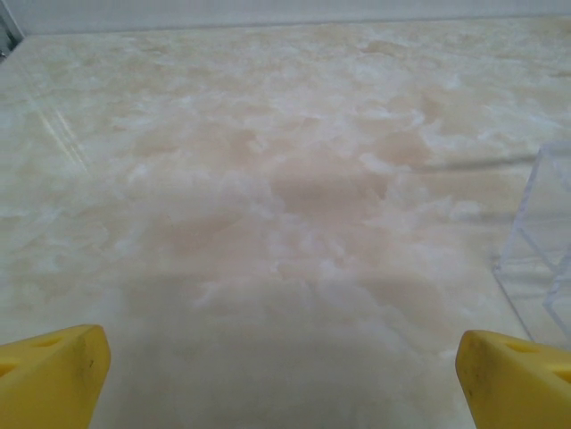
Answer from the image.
### What's the depth of point (x=95, y=107) in this frame (inches)? Number only.
11.3

### Need depth of point (x=344, y=38) from the camera. (Unit: inches) Number only.
13.7

### I need to know if point (x=113, y=354) is closer than 9.8 inches to the camera.
yes

### depth from camera for point (x=64, y=88)
(Unit: inches) Number only.
12.1

